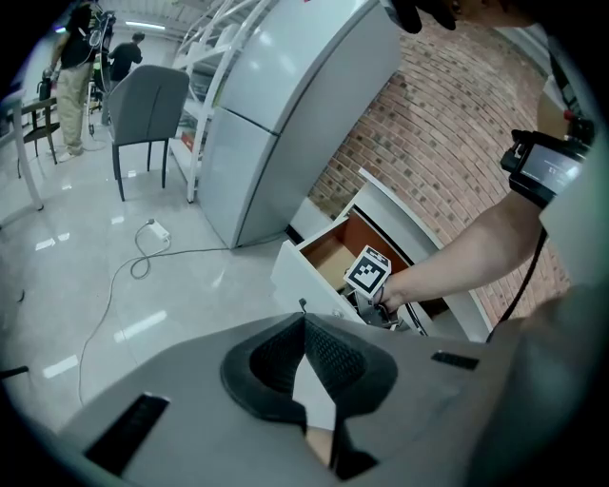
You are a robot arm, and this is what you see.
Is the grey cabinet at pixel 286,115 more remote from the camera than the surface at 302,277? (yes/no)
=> yes
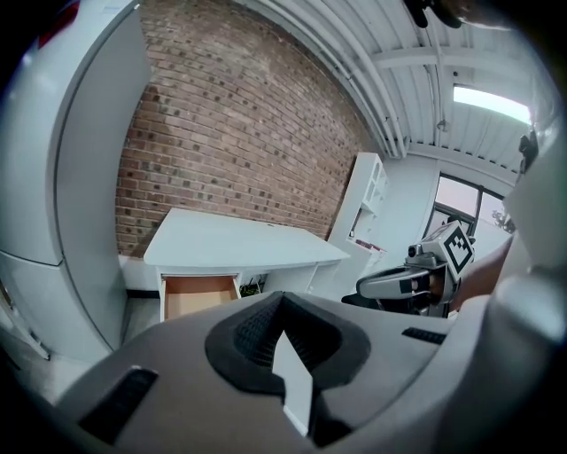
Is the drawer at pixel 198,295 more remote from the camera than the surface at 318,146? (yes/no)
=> no
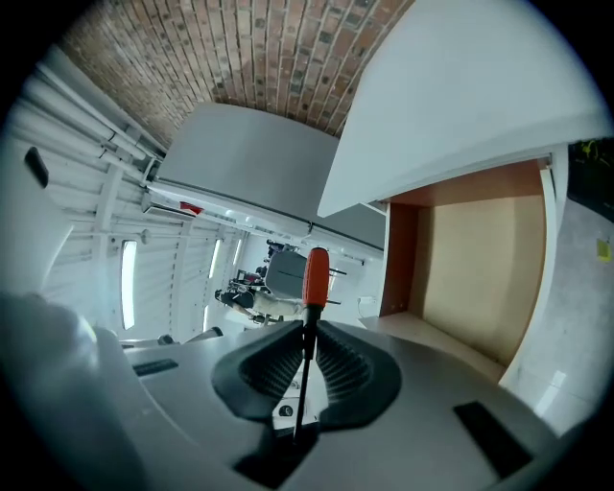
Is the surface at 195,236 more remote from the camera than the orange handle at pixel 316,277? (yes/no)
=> yes
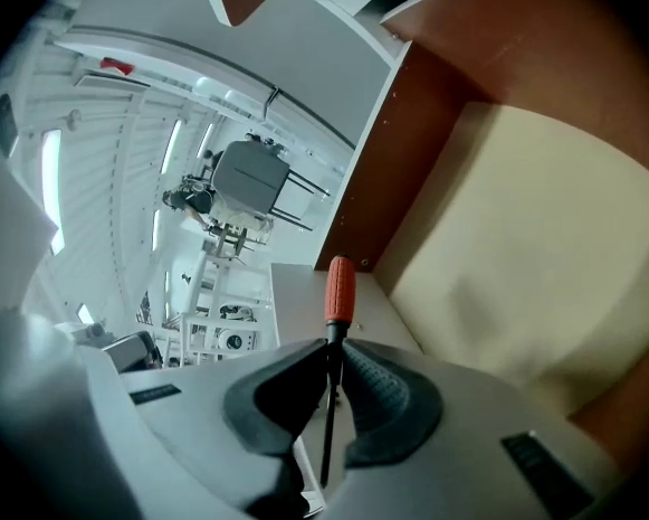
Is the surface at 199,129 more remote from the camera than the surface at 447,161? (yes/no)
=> yes
